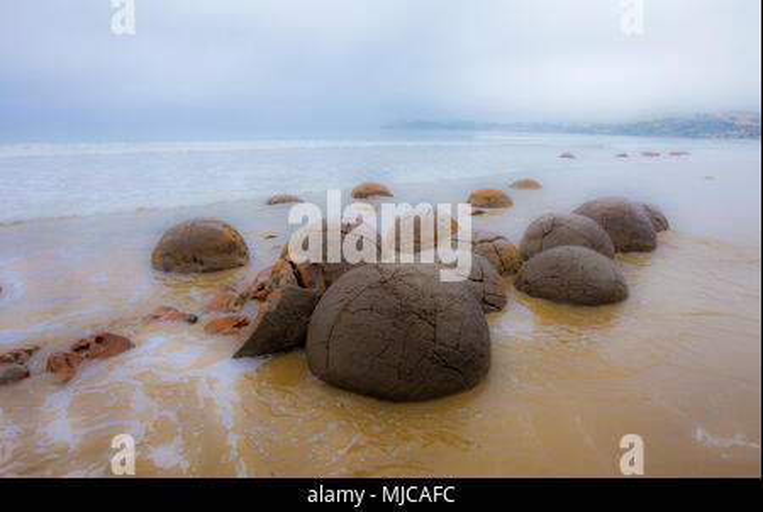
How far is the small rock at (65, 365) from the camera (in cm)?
393.1
